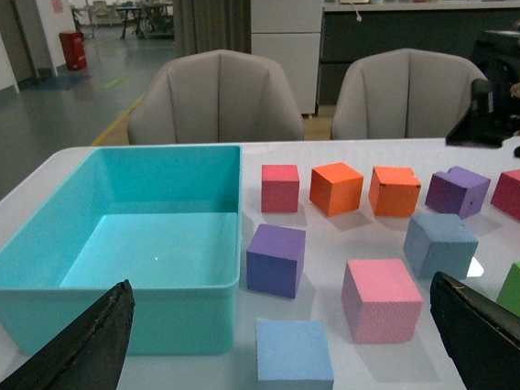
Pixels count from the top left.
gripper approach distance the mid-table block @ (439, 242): 26.4 centimetres.
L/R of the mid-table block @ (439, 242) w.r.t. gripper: Right.
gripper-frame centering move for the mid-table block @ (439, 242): Right by 22.7 centimetres, down by 18.5 centimetres.
